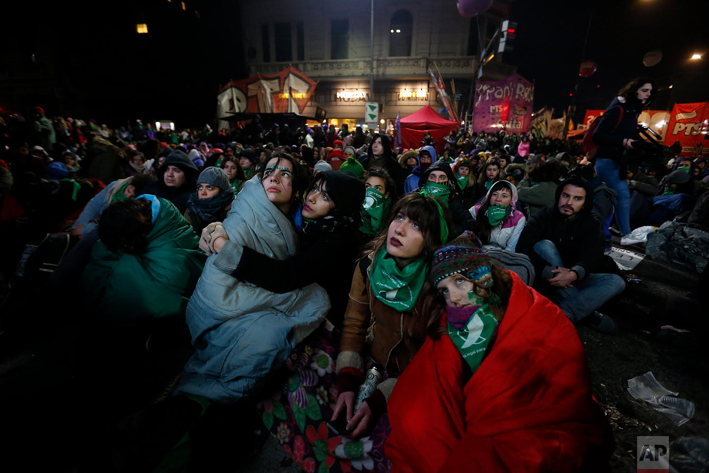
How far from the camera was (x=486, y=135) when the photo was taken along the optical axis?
20000 mm

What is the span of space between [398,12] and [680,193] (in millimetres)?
30406

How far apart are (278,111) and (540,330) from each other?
20.3 metres

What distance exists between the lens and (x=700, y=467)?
1709 millimetres

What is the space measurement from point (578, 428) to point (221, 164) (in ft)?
18.1

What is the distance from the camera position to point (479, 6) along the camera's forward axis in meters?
11.2

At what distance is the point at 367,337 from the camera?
214cm

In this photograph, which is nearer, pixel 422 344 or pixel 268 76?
pixel 422 344

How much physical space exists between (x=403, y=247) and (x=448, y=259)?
308 mm

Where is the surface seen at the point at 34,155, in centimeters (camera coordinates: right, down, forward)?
(-671, -170, 650)

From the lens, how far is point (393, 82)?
101 feet

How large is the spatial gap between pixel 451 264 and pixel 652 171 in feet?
40.6

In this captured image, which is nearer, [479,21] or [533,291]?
[533,291]

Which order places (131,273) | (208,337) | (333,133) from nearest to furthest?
(208,337), (131,273), (333,133)

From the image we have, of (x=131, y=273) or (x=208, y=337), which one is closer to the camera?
(x=208, y=337)

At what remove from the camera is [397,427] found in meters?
1.42

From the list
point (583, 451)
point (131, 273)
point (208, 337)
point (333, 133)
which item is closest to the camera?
point (583, 451)

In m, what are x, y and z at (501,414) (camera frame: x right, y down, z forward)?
(0.61, 0.74, 1.30)

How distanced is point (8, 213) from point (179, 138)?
14.8m

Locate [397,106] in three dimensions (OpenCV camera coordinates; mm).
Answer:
(4326, -12978, 30984)

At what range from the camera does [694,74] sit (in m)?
18.9

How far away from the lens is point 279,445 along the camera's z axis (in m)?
2.01

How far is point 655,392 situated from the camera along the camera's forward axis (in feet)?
8.34
